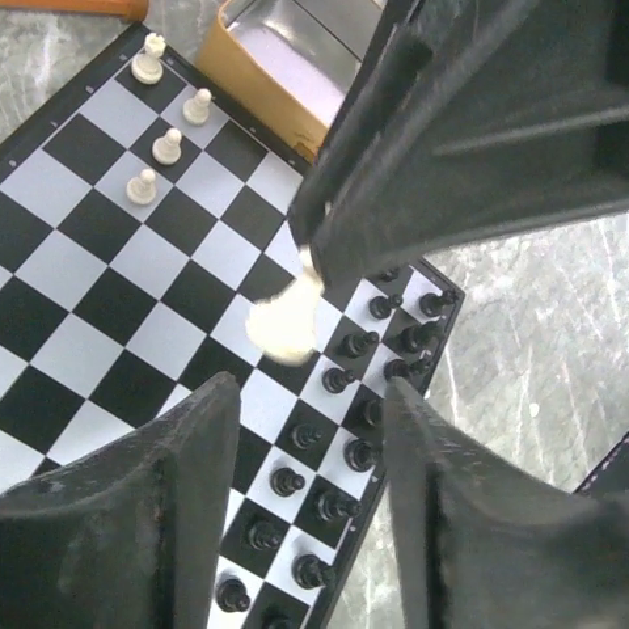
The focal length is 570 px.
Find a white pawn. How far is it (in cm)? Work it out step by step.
Location: (147, 68)
Edges: (145, 82), (151, 34)
Span in the image = sqrt((151 - 145)^2 + (82 - 34)^2) = 48 px
True span ≈ 2.7 cm
Depth = focal length * true span / span in the image = 570 * 2.7 / 48 = 32.1 cm
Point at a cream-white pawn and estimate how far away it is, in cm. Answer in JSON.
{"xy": [197, 105], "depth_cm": 33.3}
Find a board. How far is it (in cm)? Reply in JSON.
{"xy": [46, 311], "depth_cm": 27.7}
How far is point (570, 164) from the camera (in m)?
0.132
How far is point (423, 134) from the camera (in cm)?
11.3
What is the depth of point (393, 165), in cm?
11.5
